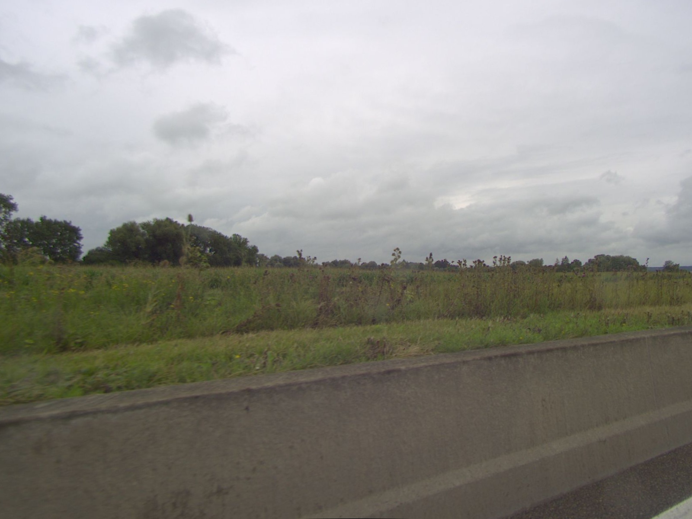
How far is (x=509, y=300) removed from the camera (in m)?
5.47

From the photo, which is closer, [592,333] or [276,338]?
[276,338]

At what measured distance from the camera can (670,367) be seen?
3745 mm

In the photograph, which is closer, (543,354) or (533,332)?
(543,354)

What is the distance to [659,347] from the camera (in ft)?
12.1

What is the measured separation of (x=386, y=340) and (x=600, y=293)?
5033 millimetres

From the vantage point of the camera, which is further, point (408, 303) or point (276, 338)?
point (408, 303)

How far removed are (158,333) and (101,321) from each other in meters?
0.47

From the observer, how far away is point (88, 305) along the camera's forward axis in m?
3.62

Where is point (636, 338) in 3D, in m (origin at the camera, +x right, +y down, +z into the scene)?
(2.47, 0.65, 3.54)

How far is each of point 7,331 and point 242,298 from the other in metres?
1.82

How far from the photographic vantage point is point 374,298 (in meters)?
5.34

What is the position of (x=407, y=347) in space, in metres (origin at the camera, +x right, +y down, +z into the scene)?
(0.41, 0.56, 2.81)

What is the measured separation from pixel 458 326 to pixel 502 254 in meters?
3.52

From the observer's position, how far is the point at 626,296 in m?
6.56

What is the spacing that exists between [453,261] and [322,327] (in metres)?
2.70

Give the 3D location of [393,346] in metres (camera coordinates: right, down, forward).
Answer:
(0.34, 0.59, 2.99)

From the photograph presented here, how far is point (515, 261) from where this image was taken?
6584 millimetres

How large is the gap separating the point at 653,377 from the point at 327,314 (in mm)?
2925

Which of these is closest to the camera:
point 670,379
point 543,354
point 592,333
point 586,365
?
point 543,354

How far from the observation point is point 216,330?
11.5ft

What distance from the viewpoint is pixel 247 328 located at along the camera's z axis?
11.8 feet

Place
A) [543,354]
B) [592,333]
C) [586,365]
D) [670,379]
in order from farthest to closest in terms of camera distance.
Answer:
[670,379] > [592,333] > [586,365] > [543,354]
